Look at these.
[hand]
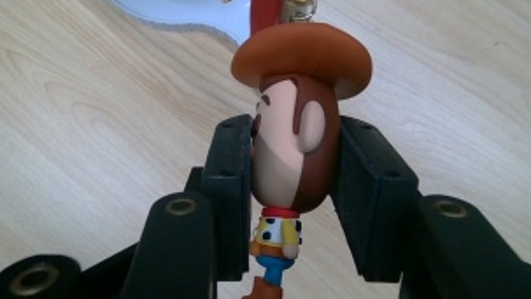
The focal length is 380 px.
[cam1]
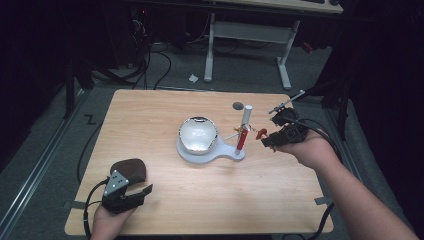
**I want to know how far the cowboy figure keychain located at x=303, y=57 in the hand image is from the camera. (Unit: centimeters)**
9.2 cm.

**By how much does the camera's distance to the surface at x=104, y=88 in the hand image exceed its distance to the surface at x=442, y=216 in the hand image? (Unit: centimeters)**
24.1 cm.

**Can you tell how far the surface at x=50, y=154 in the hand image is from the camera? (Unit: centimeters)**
30.7 cm.

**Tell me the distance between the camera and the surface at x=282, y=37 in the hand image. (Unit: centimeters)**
9.1 cm.

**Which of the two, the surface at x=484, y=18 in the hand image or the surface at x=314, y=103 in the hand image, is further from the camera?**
The surface at x=484, y=18 in the hand image.

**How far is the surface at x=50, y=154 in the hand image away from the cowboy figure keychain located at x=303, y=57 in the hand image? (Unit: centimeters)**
28.5 cm.

